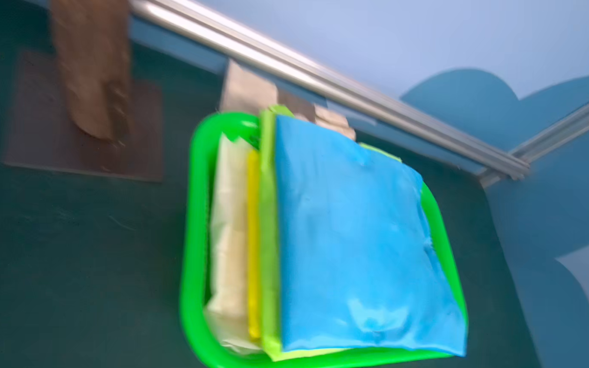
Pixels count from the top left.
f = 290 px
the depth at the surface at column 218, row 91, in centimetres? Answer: about 44.4 centimetres
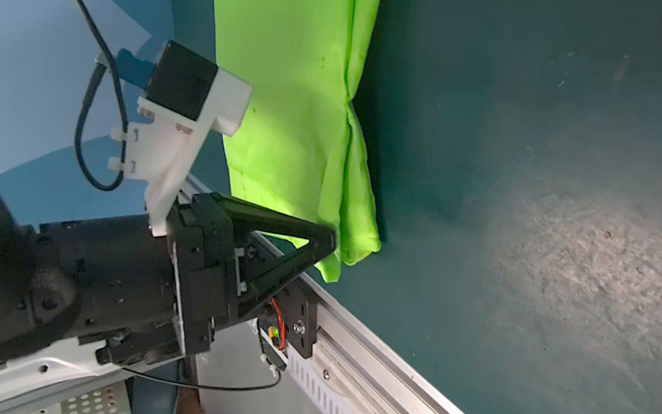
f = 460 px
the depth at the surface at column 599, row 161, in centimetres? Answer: about 18.2 centimetres
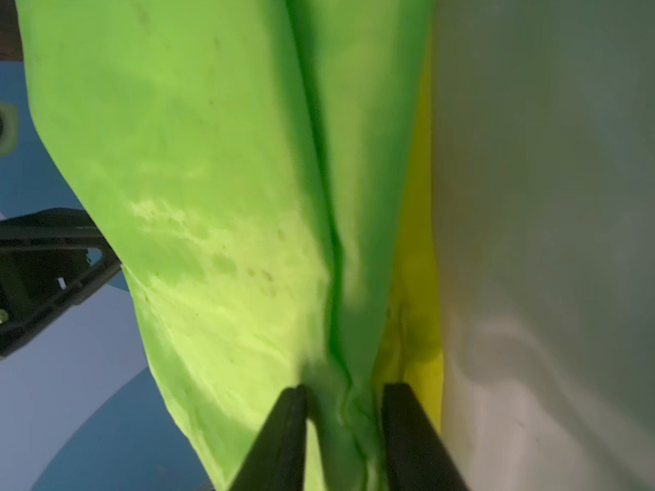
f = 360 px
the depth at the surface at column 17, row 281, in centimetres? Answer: about 19.9 centimetres
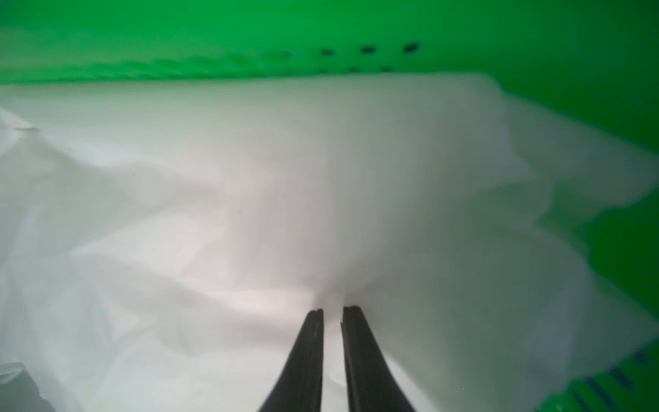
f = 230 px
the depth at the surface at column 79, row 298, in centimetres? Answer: about 11.5 centimetres
